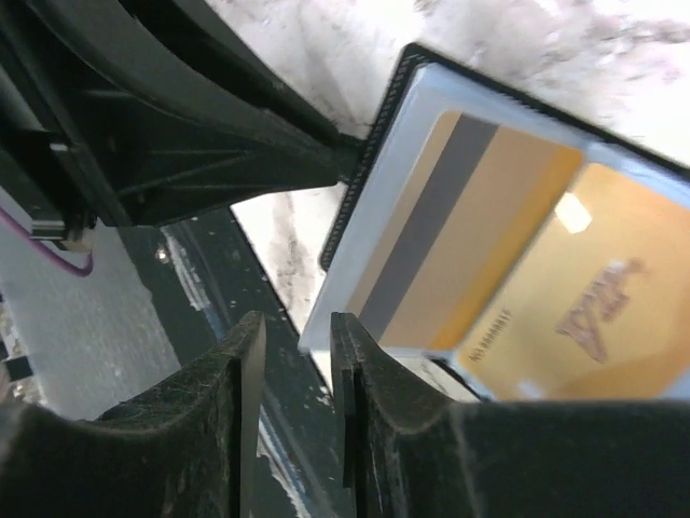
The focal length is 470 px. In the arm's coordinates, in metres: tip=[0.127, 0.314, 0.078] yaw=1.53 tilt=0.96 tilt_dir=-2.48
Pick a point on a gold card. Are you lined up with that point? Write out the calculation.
Gold card: pixel (635, 281)
Going straight down, the gripper lands at: (409, 282)
Gap right in the image ≈ 0.080 m
Gap up in the image ≈ 0.015 m
Image right, in the arm's axes = (cos(yaw), sin(yaw)) = (cos(1.53), sin(1.53)) = (0.041, 0.999)
Image up, in the arm's axes = (-sin(yaw), cos(yaw)) = (-0.999, 0.041)
Move = gap right · image right + gap up · image up = 0.080 · (0.041, 0.999) + 0.015 · (-0.999, 0.041) = (-0.012, 0.081) m
Target = tip + move = (0.127, 0.314) + (-0.012, 0.081) = (0.115, 0.395) m
Length of the move = √((-0.012)² + 0.081²) = 0.082 m
Lined up (within 0.02 m)? 0.082 ≥ 0.02, so no
